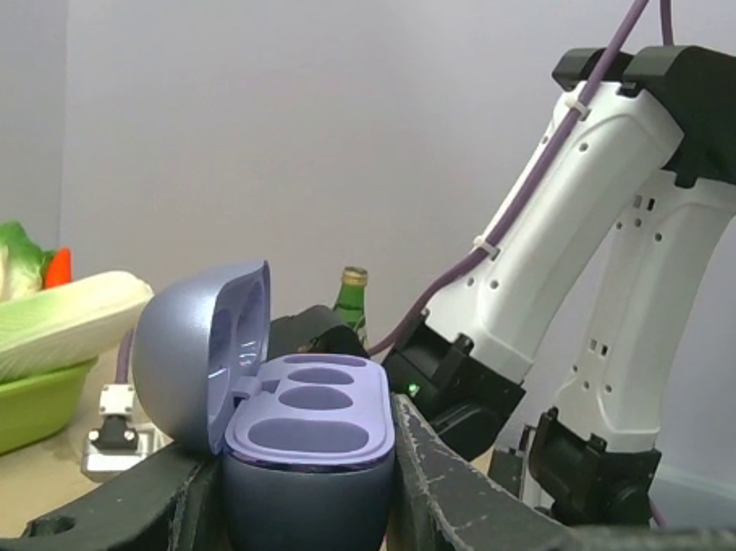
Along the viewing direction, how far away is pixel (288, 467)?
The camera is separated from pixel (288, 467) by 10.6 cm.
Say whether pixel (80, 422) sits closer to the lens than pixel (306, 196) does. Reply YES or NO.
YES
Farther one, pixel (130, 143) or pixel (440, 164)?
Of pixel (130, 143) and pixel (440, 164), the more remote from the camera is pixel (130, 143).
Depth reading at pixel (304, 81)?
In camera coordinates, pixel (304, 81) has a depth of 79.7 cm.
